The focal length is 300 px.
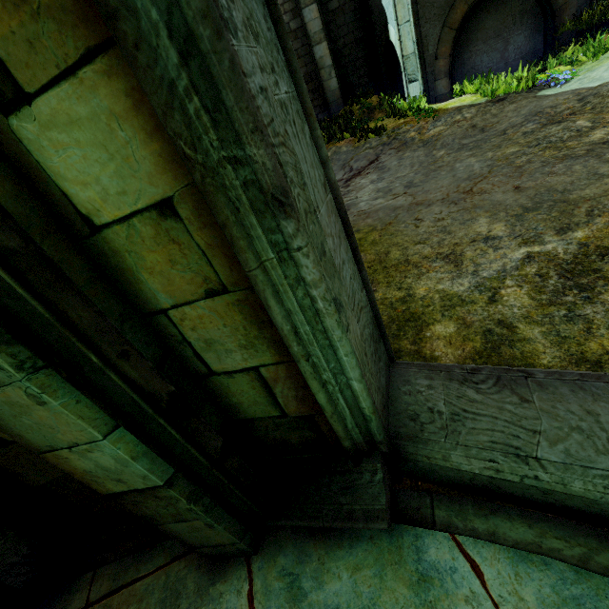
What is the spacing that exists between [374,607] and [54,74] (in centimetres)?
238

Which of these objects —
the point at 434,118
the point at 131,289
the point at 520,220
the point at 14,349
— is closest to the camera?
the point at 14,349

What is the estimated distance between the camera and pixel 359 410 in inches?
60.4

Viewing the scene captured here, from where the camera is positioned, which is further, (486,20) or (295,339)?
(486,20)

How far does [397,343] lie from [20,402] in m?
2.54

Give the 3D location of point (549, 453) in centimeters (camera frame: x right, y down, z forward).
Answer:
(118, 72, 146)

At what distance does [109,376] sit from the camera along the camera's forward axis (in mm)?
1140

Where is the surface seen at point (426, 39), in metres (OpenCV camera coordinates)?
(3.32, -7.20, 8.27)

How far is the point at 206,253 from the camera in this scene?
42.4 inches

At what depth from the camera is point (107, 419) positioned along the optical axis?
1.15m

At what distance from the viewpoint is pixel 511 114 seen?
6137mm

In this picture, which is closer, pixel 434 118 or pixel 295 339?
pixel 295 339

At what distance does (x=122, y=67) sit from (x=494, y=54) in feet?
38.7

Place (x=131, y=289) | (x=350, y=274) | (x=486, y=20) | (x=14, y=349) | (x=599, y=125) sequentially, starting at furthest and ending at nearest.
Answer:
(x=486, y=20), (x=599, y=125), (x=350, y=274), (x=131, y=289), (x=14, y=349)

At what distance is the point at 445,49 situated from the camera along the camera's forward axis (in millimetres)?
8359

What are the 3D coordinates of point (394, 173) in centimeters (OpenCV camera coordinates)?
(184, -268, 623)

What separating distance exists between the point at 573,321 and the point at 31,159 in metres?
3.26

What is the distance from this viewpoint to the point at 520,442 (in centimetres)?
154

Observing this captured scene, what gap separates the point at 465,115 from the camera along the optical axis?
677cm

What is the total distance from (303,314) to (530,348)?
205 centimetres

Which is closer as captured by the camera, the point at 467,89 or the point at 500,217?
the point at 500,217

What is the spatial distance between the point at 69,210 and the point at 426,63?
35.4ft

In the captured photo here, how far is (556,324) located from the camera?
7.73 feet
